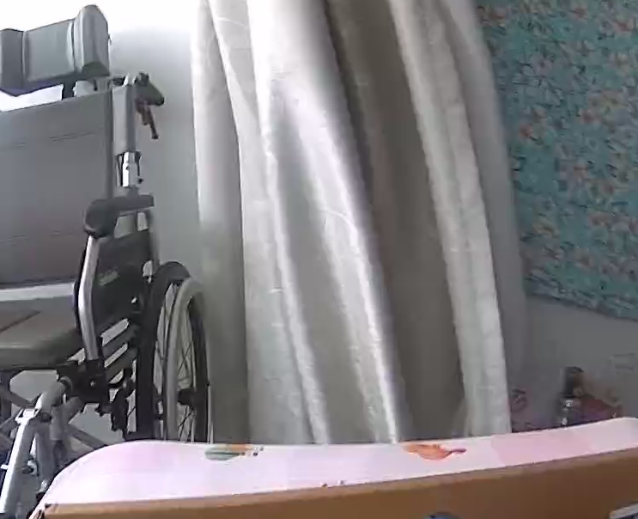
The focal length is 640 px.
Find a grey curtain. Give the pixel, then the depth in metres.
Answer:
(331,129), 0.834 metres

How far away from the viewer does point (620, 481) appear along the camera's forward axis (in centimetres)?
31.4

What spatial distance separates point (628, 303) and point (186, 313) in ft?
3.783

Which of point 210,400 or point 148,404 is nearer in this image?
point 148,404

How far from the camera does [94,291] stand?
3.075 ft

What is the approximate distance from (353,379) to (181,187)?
0.744m

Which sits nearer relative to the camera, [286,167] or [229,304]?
[286,167]

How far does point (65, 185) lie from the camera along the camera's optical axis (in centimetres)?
133.0

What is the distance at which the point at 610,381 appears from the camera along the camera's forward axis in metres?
1.616

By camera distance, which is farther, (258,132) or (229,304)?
(229,304)

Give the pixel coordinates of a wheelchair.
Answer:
(45, 299)

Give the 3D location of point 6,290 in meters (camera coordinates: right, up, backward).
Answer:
(-0.707, -0.052, -1.325)

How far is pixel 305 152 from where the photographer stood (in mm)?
857

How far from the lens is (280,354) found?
0.970 meters

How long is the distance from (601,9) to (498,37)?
320mm

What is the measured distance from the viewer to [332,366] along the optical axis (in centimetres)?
90.1

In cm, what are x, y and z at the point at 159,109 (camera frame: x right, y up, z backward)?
(-38.7, 38.6, -153.8)

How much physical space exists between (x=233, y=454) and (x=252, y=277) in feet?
1.553

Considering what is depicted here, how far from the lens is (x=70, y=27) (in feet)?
4.711
